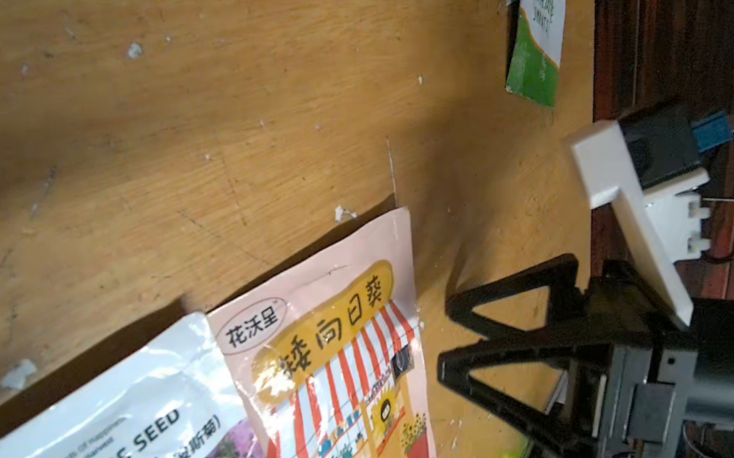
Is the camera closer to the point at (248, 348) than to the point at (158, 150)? No.
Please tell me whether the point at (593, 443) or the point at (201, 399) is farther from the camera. Farther: the point at (593, 443)
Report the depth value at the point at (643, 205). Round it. Around 19 cm.
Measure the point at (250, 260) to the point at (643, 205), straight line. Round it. Around 16 cm, point to point.
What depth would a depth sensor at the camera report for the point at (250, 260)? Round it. It's 16 cm away.
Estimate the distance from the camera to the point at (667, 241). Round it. Close to 21 cm.
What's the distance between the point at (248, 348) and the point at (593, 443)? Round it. I'd say 15 cm.
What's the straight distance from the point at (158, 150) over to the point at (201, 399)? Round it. Around 7 cm, point to point.
